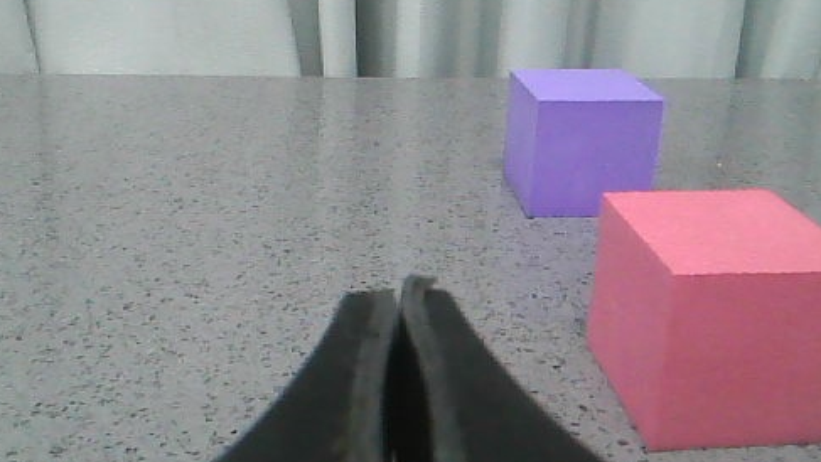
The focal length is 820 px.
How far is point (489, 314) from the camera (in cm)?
31.7
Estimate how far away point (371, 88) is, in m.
0.622
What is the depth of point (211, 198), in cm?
41.9
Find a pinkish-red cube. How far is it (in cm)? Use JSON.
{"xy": [730, 311], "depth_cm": 23.3}
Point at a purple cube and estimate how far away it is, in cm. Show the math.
Position in the image: (580, 139)
Edge pixels: (506, 143), (660, 143)
Span in pixels = 660 - 506 = 154 px
Real span ~ 7.8 cm
Distance from the camera = focal length * real span / span in pixels = 820 * 7.8 / 154 = 41.5 cm
